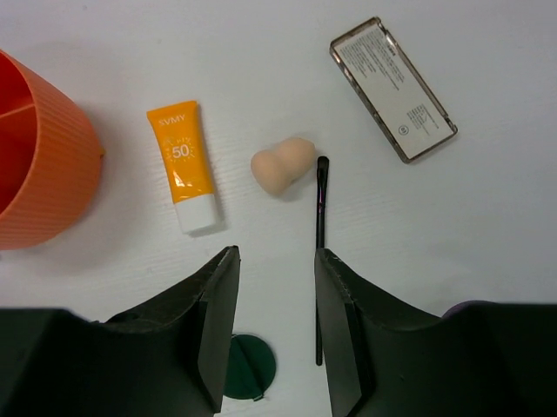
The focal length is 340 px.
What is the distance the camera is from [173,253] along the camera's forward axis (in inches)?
11.78

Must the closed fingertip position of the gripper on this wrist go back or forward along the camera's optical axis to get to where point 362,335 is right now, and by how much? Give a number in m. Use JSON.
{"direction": "back", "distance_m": 0.089}

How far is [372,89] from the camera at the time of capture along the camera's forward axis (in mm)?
297

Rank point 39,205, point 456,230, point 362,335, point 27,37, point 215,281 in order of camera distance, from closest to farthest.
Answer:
point 362,335 < point 215,281 < point 39,205 < point 456,230 < point 27,37

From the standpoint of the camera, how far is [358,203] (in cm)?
29.7

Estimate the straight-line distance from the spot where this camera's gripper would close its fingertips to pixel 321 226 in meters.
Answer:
0.148

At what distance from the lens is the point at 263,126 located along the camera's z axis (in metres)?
0.308

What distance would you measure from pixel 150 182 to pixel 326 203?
15.8cm

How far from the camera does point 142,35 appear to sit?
0.324 m

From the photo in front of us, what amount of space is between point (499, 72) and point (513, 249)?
15.8cm

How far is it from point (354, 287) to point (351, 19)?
300 millimetres

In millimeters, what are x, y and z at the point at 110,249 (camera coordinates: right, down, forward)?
(-146, 38, 302)

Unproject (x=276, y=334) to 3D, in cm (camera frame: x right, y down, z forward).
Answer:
(0.1, 10.7, 28.7)

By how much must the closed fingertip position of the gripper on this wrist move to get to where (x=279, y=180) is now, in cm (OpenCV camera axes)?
(0.3, -4.2, 12.1)

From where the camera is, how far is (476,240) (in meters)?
0.288

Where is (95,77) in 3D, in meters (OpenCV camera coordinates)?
(-0.171, -0.123, 0.321)

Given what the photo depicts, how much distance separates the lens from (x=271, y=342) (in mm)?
287

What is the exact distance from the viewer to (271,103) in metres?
0.310

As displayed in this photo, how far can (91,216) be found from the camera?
306mm

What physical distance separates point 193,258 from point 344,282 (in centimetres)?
21.9

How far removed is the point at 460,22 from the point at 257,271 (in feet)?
0.960

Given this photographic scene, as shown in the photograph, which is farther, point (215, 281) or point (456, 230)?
point (456, 230)

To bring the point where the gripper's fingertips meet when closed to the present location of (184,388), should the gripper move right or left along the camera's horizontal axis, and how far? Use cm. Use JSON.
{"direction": "left", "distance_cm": 1.8}

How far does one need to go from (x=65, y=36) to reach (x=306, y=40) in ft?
0.763

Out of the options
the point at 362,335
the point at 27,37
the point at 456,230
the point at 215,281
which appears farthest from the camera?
the point at 27,37

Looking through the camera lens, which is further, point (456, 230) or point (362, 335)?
point (456, 230)
